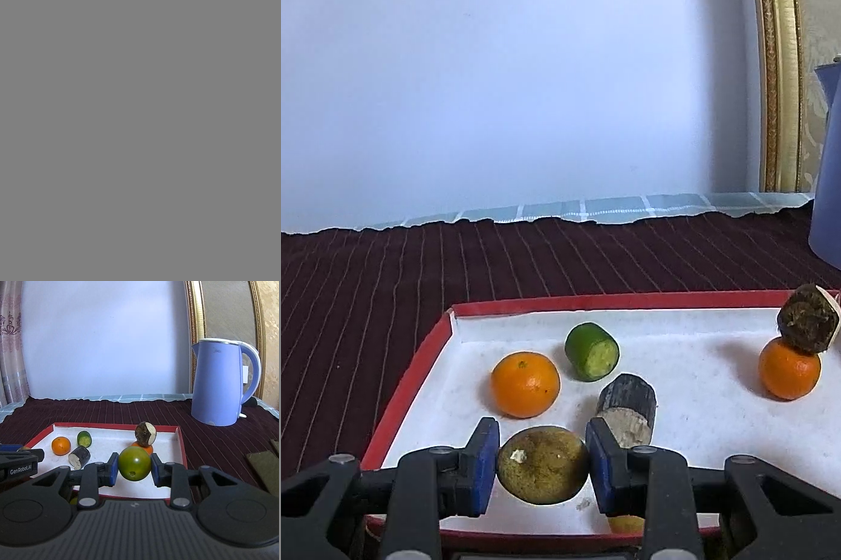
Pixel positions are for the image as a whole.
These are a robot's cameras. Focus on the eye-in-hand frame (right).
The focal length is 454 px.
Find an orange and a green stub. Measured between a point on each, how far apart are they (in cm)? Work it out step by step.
Orange: pixel (526, 385), depth ~ 26.2 cm
Green stub: pixel (592, 344), depth ~ 28.7 cm
Gap across the image ~ 4.7 cm
Depth gap = 28.7 - 26.2 = 2.5 cm
Straight-line distance = sqrt(gap across the image**2 + depth gap**2) = sqrt(4.7**2 + 2.5**2) = 5.3 cm
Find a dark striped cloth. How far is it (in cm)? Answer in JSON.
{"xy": [305, 329], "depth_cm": 39.6}
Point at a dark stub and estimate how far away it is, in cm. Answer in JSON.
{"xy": [627, 409], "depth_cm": 22.9}
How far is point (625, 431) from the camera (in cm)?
23.4
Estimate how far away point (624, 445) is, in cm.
23.8
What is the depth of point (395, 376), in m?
0.32
